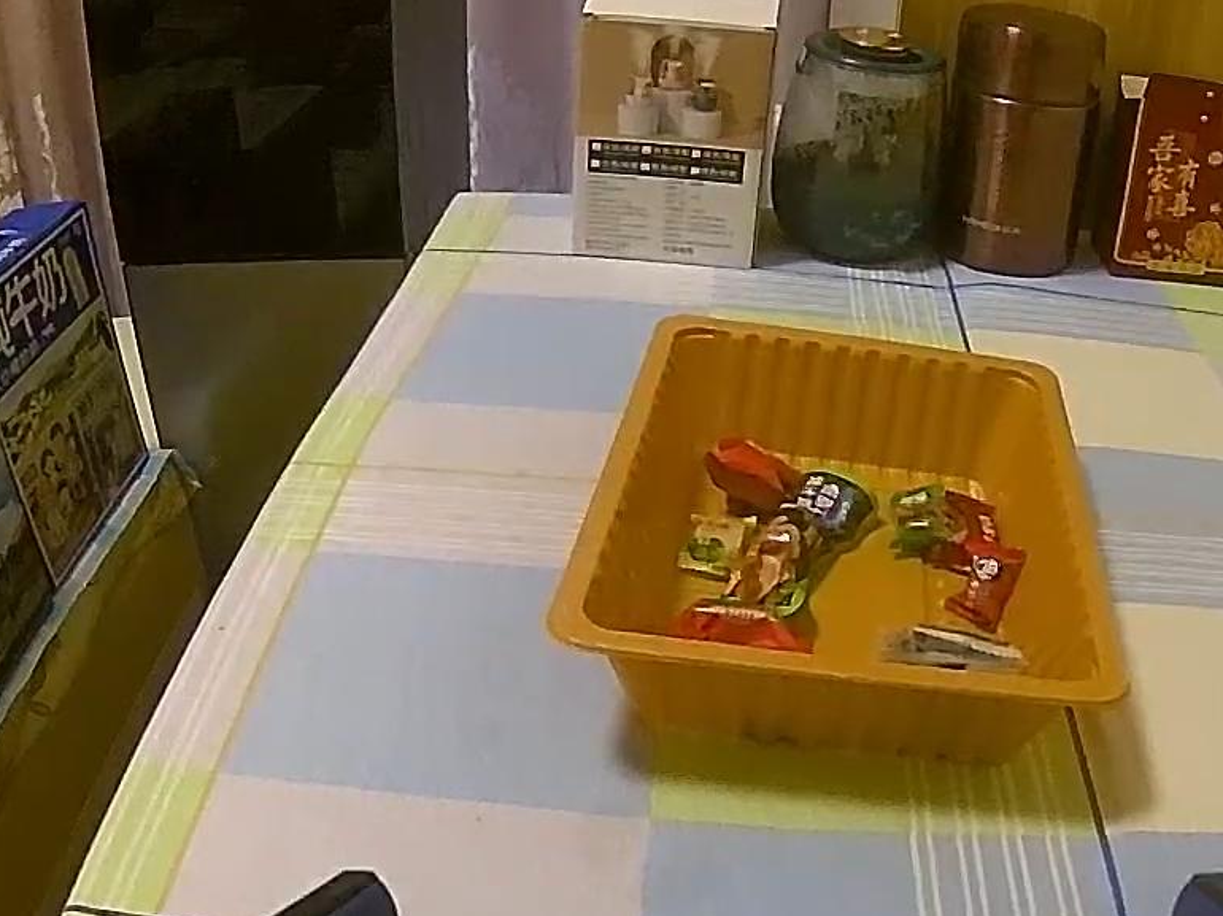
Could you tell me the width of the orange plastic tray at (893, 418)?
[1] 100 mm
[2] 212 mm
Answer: 2
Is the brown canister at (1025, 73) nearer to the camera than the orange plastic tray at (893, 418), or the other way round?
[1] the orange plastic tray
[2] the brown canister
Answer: 1
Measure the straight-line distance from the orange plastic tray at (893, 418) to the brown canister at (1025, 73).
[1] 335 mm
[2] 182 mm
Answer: 1
